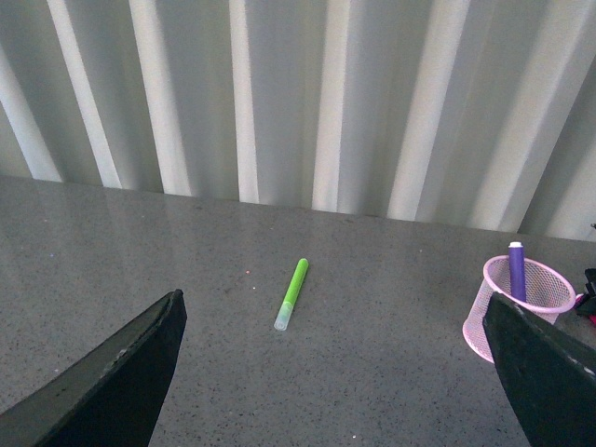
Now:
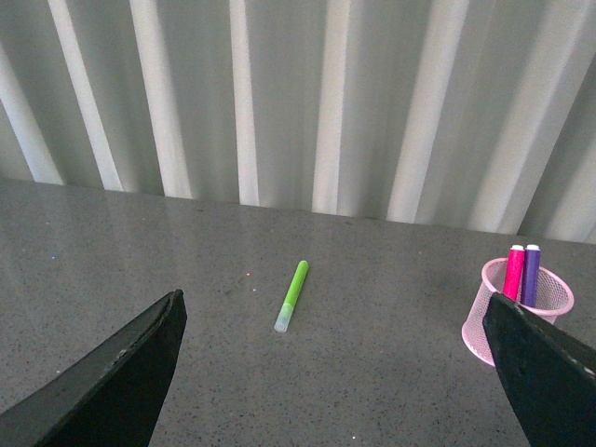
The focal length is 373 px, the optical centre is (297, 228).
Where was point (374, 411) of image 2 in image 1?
[375, 410]
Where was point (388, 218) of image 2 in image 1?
[389, 216]
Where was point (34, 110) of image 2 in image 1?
[33, 107]
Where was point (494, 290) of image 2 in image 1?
[495, 288]
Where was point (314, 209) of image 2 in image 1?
[314, 207]
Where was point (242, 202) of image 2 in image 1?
[242, 200]
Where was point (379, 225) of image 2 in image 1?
[380, 223]
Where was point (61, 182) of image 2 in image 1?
[60, 180]
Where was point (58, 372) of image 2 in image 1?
[56, 370]
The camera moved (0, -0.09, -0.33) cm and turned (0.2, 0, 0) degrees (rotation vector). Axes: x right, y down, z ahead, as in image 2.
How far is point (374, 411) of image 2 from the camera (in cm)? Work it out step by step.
Same point in image 1: (375, 410)
Lens distortion: small
Without the rotation = (375, 410) rotated by (-0.2, 0, 0) degrees = (375, 412)
Shift in x = 375 - 374 = 1 px, too small to triangulate
Depth ≈ 36.8 cm
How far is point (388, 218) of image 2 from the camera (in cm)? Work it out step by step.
Same point in image 1: (389, 216)
Lens distortion: small
Without the rotation = (389, 216) rotated by (-0.2, 0, 0) degrees = (389, 217)
Shift in x = 389 - 388 = 1 px, too small to triangulate
Depth ≈ 71.9 cm
